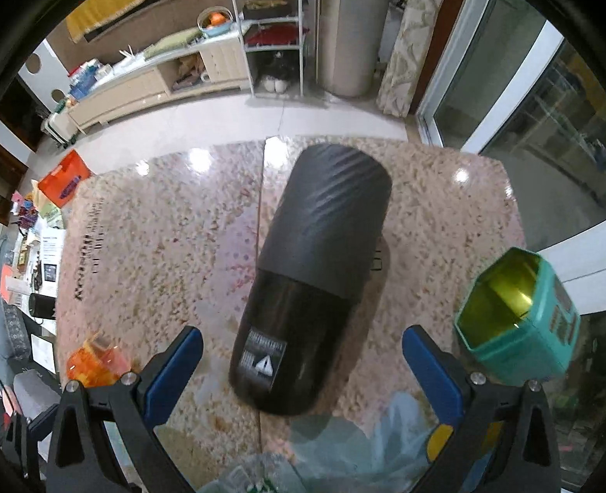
<question>I'd like to know how much farther the granite table @ x=166, y=243 is than the surface at x=272, y=250 from where the camera is. Answer in cm.</question>
<answer>The granite table @ x=166, y=243 sits 7.4 cm further back.</answer>
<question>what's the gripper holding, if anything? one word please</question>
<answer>nothing</answer>
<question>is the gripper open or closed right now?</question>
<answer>it's open</answer>
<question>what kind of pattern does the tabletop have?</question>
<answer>speckled, like granite</answer>
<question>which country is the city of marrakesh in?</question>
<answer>marrakesh is in morocco.</answer>
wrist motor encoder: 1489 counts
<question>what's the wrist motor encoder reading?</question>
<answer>1489 counts</answer>
<question>What is the distance between the granite table @ x=166, y=243 and the surface at x=403, y=106, measured point to point in cm?</question>
<answer>The distance is about 139.7 cm.</answer>
